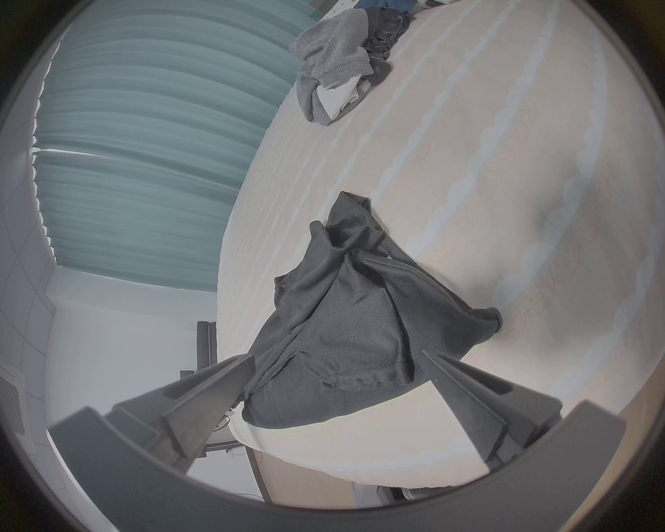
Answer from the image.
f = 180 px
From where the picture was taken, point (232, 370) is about 7 cm away.
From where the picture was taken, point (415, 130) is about 15 cm away.
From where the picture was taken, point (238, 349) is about 53 cm away.
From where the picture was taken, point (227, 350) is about 66 cm away.
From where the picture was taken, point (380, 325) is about 15 cm away.
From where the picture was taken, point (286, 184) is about 40 cm away.
